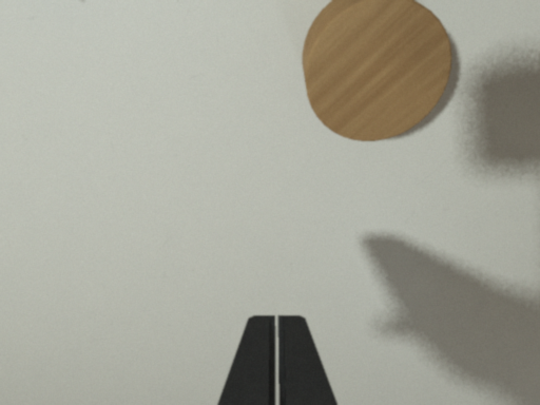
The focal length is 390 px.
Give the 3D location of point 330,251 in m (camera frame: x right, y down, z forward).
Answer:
(0.041, 0.033, 0.263)

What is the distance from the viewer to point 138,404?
387mm

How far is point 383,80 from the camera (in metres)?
0.16

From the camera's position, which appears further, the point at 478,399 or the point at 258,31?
the point at 478,399

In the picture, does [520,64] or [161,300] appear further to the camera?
[161,300]

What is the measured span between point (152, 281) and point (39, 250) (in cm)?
7.9

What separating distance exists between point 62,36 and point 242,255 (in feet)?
0.53

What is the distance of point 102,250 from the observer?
26.8cm

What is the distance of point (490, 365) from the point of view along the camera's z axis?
0.34 meters

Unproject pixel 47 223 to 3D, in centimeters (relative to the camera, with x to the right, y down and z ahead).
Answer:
(-14.5, 1.3, 25.5)

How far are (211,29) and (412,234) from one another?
17.3 centimetres

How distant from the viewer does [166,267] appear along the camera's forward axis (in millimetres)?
275

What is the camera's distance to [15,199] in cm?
24.4

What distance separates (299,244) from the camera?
260 mm

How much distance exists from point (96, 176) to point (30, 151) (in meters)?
0.04

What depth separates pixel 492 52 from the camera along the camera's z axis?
0.19 m

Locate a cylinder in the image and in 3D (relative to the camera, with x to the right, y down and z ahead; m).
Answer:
(374, 66), at (0.043, -0.056, 0.160)

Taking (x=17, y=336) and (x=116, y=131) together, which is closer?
(x=116, y=131)
